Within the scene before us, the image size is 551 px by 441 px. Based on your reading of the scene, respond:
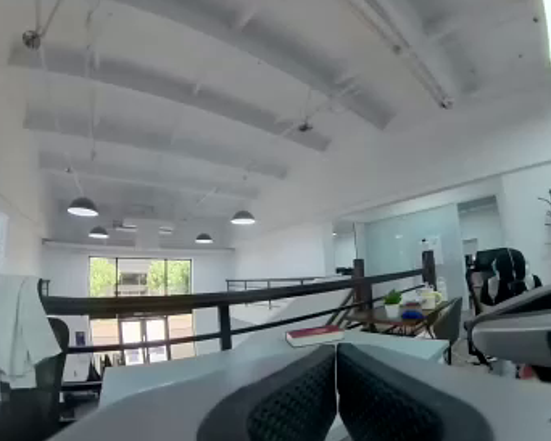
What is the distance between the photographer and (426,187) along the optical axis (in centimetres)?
354.4

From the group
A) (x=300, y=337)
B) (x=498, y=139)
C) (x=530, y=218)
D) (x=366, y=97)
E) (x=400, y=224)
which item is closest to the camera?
(x=300, y=337)

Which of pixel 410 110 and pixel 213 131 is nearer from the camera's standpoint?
pixel 410 110

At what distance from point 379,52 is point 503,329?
3.638 m

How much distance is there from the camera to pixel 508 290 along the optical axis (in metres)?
1.028

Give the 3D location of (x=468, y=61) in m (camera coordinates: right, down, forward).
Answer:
(2.459, -2.250, 2.290)

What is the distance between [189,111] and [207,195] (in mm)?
2851

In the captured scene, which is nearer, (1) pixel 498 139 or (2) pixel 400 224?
(1) pixel 498 139

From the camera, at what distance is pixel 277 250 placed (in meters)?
6.392

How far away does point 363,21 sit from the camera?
200.4cm

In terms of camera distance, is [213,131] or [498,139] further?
[213,131]

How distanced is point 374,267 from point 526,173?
3.990 meters

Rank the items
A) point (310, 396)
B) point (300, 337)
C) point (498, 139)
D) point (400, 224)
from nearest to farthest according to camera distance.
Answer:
point (310, 396) → point (300, 337) → point (498, 139) → point (400, 224)

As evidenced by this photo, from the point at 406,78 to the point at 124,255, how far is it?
24.191 ft

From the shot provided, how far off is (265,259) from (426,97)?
536.3 cm

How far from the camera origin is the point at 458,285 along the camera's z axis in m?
3.988

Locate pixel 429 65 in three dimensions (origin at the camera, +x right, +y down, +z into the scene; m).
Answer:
(1.833, -2.041, 2.377)

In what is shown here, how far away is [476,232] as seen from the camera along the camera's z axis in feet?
13.426

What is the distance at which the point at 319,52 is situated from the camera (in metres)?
2.828

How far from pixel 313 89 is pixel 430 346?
3.500m

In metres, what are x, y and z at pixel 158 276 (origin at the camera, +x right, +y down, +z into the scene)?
(-3.145, 1.433, 6.361)

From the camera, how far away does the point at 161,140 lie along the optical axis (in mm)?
4782

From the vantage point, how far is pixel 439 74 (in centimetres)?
250.8
